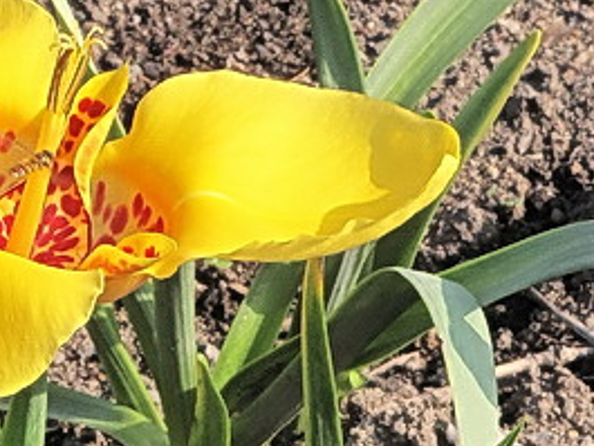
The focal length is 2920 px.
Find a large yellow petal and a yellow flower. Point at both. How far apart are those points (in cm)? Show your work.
Large yellow petal: pixel (274, 164), depth ≈ 53.0 cm
Yellow flower: pixel (39, 171), depth ≈ 54.1 cm
Gap in the image plane ≈ 4.3 cm
Depth gap = 54.1 − 53.0 = 1.1 cm
Straight-line distance = √(gap in the image plane² + depth gap²) = √(4.3² + 1.1²) = 4.4 cm
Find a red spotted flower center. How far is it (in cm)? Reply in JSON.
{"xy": [32, 180], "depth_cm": 53.8}
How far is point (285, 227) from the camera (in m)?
0.512
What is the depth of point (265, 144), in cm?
53.4
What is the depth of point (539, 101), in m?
0.920
